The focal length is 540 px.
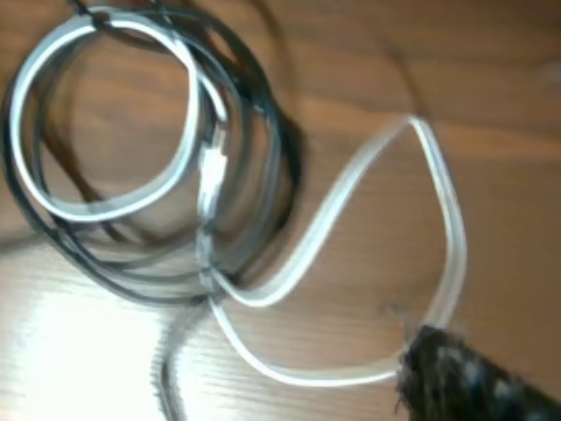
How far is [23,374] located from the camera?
0.277 metres

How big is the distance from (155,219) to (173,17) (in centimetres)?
10.2

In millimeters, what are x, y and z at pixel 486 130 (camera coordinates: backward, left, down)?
(-281, -98, -39)

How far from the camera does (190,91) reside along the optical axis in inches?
10.19

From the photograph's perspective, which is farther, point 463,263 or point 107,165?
point 463,263

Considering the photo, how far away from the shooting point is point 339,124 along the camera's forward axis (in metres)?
0.274

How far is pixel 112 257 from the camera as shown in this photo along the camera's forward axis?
0.894 feet

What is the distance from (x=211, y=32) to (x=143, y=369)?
18.0 cm

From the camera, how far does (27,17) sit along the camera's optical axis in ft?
0.821

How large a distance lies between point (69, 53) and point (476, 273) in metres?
0.234

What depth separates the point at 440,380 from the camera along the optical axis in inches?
3.79

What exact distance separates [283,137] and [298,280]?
7.4cm

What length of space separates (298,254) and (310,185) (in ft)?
0.118

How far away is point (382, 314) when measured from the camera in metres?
0.290

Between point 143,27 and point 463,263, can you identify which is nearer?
point 143,27

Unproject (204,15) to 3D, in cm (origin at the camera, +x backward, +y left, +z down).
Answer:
(-25.8, 3.7, -9.6)

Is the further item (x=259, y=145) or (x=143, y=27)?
(x=259, y=145)

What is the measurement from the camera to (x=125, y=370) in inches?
11.11

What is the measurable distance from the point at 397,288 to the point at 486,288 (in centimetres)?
4.4

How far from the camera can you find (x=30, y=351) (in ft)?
0.905

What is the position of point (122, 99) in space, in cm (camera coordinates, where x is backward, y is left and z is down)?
(-26.1, 8.0, -5.7)
